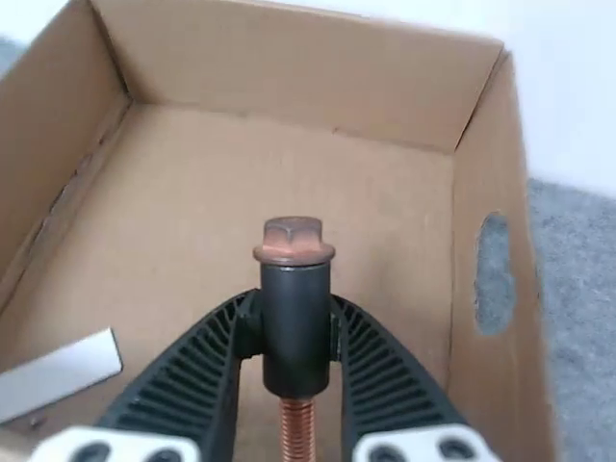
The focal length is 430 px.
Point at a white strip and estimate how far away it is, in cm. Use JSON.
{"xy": [58, 376], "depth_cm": 16.5}
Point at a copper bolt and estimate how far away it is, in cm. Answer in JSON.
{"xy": [294, 252], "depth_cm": 10.9}
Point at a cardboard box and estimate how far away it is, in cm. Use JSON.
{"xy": [193, 184], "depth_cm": 21.8}
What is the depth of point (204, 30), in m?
0.202
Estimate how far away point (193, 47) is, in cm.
21.1
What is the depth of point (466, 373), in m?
0.162
